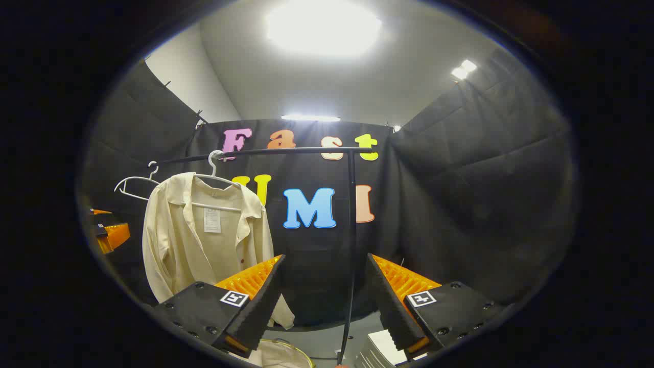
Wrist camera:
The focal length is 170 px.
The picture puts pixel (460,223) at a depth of 58 cm.
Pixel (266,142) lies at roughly 117 cm from the camera.
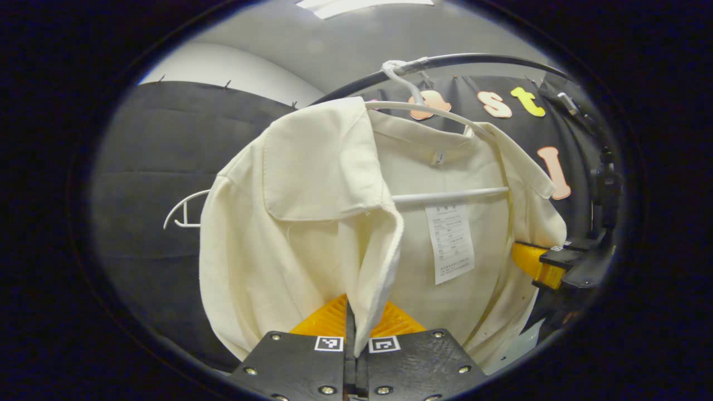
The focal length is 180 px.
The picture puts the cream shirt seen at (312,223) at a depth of 12 cm.
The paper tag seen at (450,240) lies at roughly 15 cm from the camera.
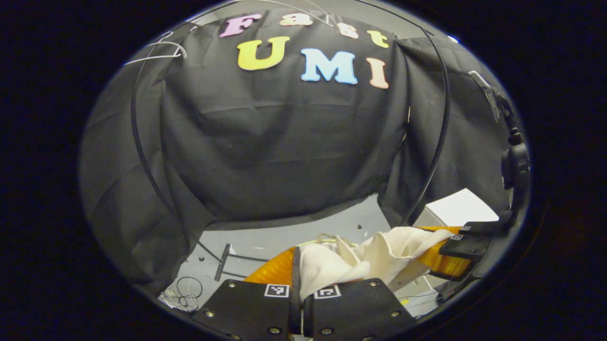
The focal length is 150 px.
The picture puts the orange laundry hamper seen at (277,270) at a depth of 9 cm.
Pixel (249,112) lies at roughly 79 cm from the camera.
